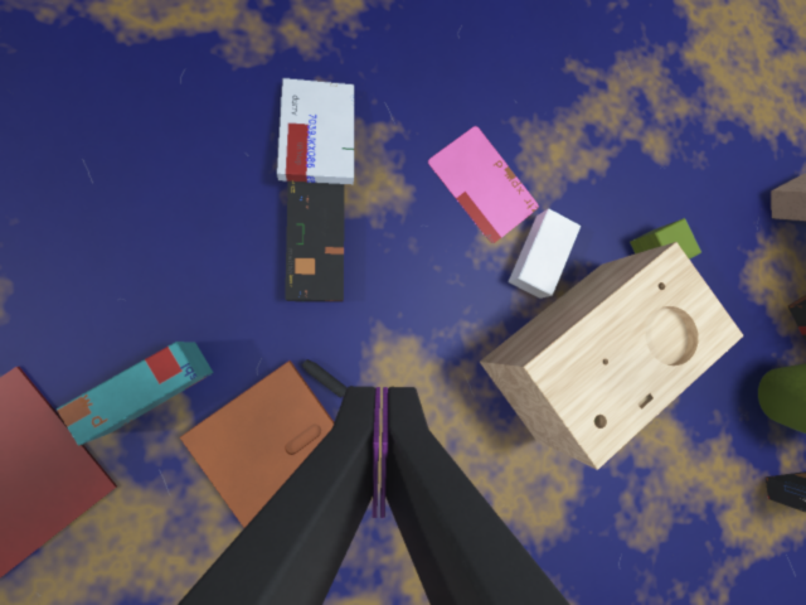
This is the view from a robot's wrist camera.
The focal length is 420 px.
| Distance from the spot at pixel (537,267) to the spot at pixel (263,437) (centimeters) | 23.5 cm |
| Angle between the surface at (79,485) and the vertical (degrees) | 90° |
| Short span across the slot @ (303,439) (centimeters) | 0.9 cm |
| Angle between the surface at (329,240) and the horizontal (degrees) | 0° |
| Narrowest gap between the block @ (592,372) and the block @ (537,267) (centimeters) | 1.0 cm |
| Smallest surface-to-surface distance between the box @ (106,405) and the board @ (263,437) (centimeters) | 2.4 cm |
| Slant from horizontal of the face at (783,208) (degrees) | 90° |
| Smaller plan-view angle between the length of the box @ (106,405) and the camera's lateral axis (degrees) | 32° |
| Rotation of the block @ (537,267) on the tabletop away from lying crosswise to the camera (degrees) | 65° |
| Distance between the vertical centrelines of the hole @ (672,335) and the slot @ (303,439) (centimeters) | 24.6 cm |
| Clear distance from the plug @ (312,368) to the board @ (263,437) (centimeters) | 0.5 cm |
